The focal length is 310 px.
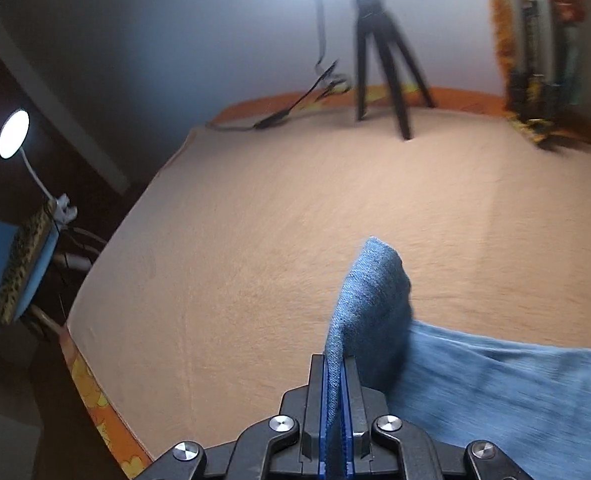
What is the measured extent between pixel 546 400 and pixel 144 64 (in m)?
0.94

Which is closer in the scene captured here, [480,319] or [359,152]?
[480,319]

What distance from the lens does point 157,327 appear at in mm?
334

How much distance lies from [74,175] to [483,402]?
2.02 metres

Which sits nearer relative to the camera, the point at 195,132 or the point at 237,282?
the point at 237,282

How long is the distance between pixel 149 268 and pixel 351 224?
0.29 m

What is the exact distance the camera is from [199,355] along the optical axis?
285 mm

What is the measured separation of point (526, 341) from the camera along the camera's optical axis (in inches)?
6.70

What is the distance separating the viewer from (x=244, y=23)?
44.8cm

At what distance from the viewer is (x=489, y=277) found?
0.21 metres

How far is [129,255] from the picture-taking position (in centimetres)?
45.1

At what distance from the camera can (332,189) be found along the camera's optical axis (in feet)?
1.12

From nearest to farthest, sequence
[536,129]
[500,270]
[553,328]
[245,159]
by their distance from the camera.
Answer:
[553,328] < [500,270] < [536,129] < [245,159]

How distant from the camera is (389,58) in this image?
1.013 feet

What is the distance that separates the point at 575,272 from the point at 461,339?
0.416ft

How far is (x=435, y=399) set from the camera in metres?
0.17

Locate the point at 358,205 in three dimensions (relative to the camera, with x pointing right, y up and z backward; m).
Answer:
(0.064, 0.036, -0.311)

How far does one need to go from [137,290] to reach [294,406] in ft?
1.24

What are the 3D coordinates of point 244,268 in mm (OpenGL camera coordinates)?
(-54, -29, -324)

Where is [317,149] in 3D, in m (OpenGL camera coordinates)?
(0.028, 0.121, -0.397)

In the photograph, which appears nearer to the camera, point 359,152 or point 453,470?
point 453,470

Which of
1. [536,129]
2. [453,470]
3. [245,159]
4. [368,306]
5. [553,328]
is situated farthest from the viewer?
[245,159]

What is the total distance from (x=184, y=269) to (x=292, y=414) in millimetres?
319
